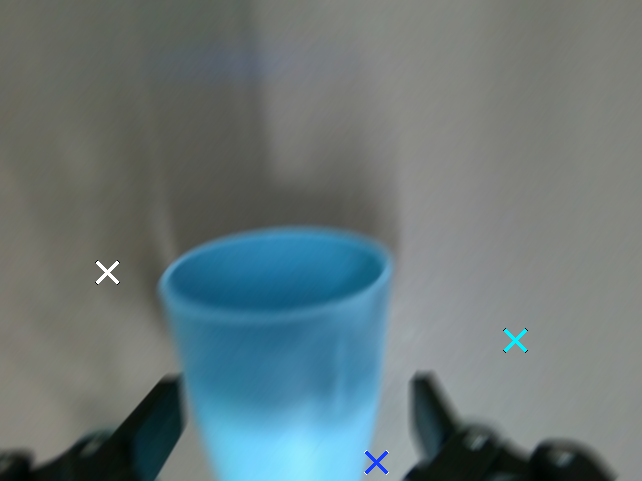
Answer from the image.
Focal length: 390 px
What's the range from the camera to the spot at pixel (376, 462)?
From where the picture was taken, the spot at pixel (376, 462) is about 19.7 cm away.
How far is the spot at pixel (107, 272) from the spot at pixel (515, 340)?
The distance of the spot at pixel (107, 272) from the spot at pixel (515, 340) is about 18.9 cm.
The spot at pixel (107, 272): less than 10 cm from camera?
no
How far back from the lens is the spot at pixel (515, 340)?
The spot at pixel (515, 340) has a depth from the camera of 18.7 cm.
